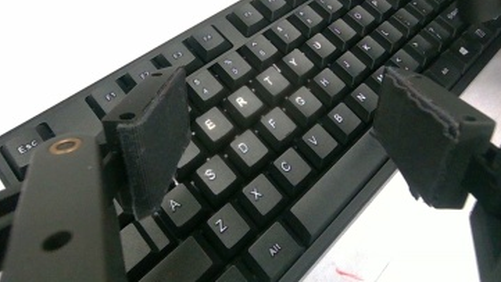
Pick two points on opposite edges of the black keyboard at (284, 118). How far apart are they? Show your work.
Real span ~ 12.9 cm
Endpoints: (224, 12), (345, 225)
Span in the image = sqrt((345 - 224)**2 + (225 - 12)**2) = 245 px
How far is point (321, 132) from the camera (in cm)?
14.5
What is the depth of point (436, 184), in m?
0.081
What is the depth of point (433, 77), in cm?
17.3
